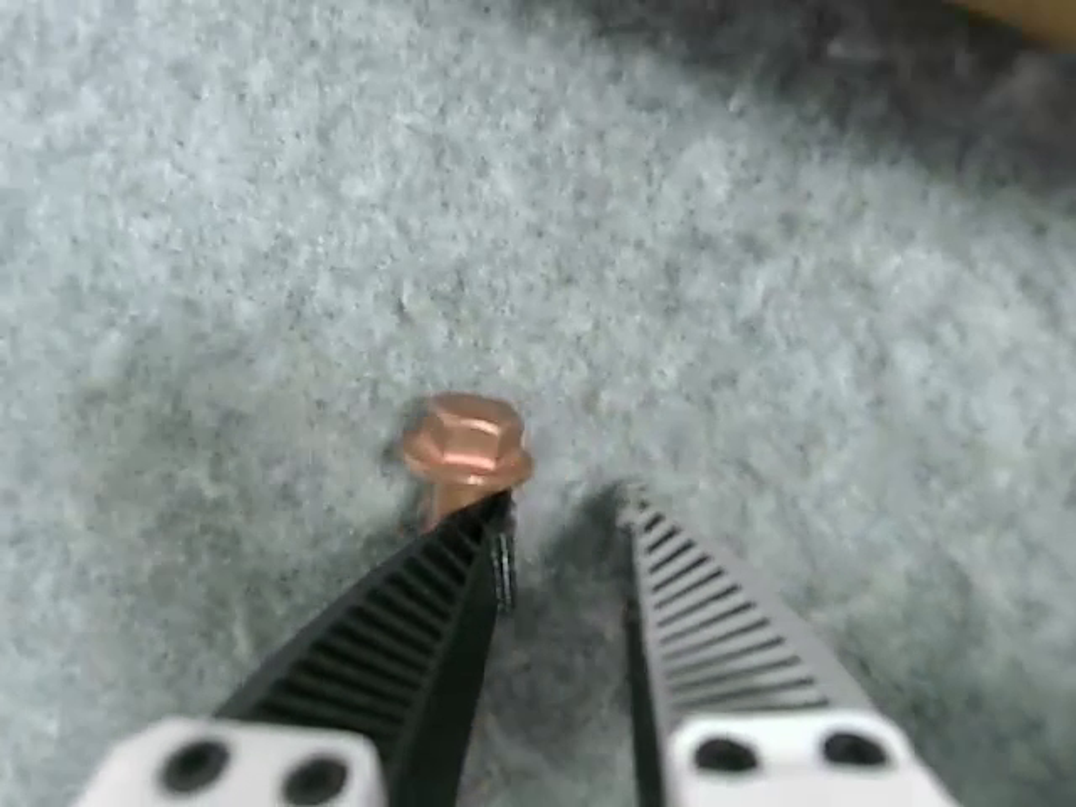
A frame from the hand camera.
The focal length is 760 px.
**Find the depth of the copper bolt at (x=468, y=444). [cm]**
10.6 cm

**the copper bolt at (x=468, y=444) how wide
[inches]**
0.7 in

